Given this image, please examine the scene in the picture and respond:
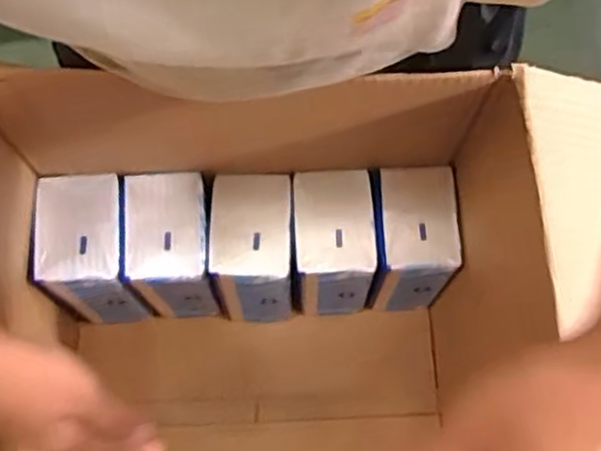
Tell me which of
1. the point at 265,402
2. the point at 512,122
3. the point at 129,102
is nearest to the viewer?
the point at 512,122

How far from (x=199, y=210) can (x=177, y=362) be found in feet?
0.566

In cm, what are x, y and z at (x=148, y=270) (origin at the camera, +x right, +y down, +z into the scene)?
(-11.7, 3.5, 53.2)

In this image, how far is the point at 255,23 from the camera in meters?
0.226

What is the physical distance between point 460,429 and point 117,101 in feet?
1.088

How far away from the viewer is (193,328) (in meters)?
0.656

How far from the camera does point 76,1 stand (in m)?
0.205

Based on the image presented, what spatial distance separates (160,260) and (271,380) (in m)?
0.179

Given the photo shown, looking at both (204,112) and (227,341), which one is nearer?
(204,112)

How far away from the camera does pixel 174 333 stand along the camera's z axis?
0.653 metres

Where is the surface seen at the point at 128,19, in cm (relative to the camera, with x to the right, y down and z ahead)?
(-5.4, -6.5, 22.0)

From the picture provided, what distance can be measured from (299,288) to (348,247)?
0.060 metres

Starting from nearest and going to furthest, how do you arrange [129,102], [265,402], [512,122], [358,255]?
[512,122] < [129,102] < [358,255] < [265,402]

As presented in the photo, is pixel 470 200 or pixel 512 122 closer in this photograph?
pixel 512 122

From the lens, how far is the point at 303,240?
543 mm

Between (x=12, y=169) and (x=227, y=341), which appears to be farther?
(x=227, y=341)

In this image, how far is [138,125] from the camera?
0.513 m

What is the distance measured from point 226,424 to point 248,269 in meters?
0.175

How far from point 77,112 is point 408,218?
0.856 ft

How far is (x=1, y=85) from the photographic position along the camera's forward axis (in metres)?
0.441

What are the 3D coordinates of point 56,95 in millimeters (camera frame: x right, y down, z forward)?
(-161, -86, 461)

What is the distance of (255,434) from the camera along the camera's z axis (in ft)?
2.041

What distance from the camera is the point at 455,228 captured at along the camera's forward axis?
0.547m
